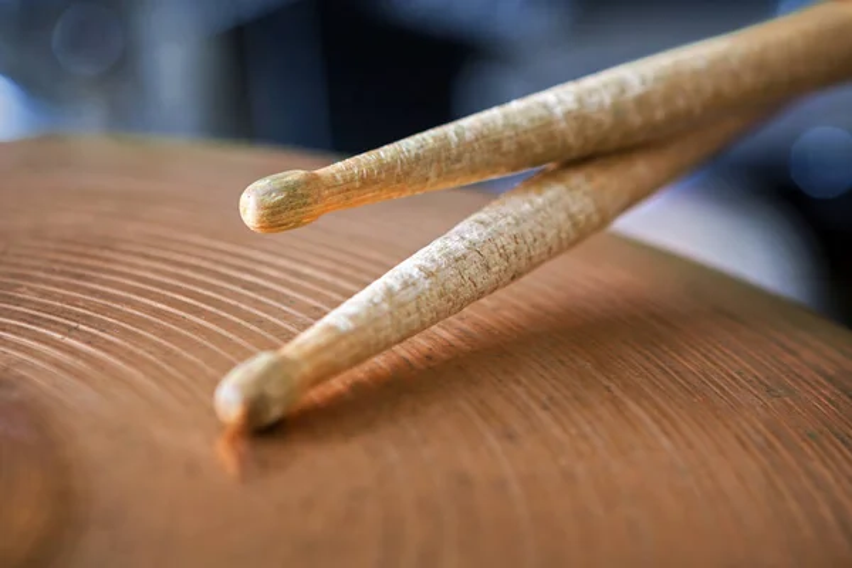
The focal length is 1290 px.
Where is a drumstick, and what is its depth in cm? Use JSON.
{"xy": [462, 267], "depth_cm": 23.6}
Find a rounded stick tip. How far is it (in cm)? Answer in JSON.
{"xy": [257, 392], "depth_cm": 20.1}
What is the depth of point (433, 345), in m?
0.24
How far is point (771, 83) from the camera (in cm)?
30.9
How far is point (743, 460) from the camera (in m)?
0.22
